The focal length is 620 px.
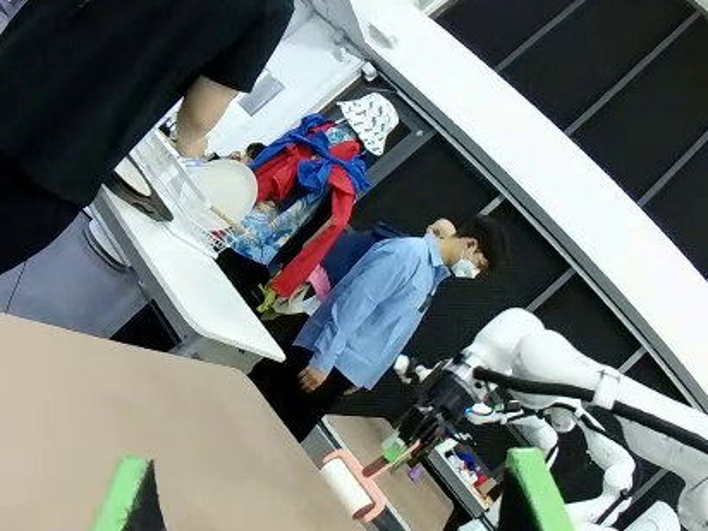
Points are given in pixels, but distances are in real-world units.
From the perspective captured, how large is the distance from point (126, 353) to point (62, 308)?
6.924 ft

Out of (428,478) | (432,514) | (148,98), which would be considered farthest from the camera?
(428,478)

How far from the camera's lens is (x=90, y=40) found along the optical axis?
100.8cm

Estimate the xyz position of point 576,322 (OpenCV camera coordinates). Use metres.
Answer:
(1.592, 0.393, 4.267)

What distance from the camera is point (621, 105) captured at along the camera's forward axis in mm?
4204

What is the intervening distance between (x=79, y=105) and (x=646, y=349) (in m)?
4.039

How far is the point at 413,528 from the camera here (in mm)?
1995

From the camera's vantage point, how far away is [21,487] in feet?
1.459

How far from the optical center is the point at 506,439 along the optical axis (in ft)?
14.856

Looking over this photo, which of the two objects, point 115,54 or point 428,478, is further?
point 428,478

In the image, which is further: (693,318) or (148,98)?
(693,318)

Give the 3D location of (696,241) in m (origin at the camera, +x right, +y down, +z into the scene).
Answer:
(2.375, -0.186, 3.889)

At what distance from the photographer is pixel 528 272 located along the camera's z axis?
4346mm

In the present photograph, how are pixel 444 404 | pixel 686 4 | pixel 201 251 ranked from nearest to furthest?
pixel 444 404
pixel 201 251
pixel 686 4

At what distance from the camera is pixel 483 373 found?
986mm

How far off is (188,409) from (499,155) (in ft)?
12.555

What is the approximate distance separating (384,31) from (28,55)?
13.464ft

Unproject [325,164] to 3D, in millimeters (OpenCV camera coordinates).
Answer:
(-108, -392, 2395)

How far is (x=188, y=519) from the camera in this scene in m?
0.637

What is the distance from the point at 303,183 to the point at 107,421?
181.9cm

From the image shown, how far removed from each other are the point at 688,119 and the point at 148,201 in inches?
157.10

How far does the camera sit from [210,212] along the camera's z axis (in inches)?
72.19

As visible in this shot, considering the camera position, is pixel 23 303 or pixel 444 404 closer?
pixel 444 404
